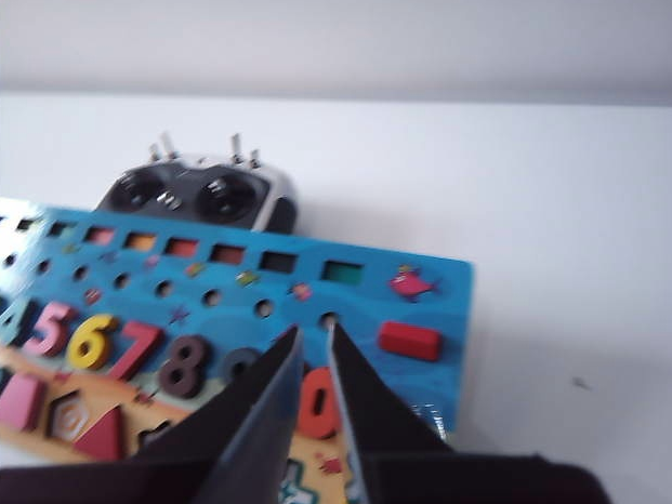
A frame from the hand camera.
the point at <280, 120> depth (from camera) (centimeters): 53.4
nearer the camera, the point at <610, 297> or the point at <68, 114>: point at <610, 297>
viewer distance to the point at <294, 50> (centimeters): 51.1
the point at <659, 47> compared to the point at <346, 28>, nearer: point at <659, 47>
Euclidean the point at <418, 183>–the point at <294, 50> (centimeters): 20.5
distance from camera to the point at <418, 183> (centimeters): 42.7
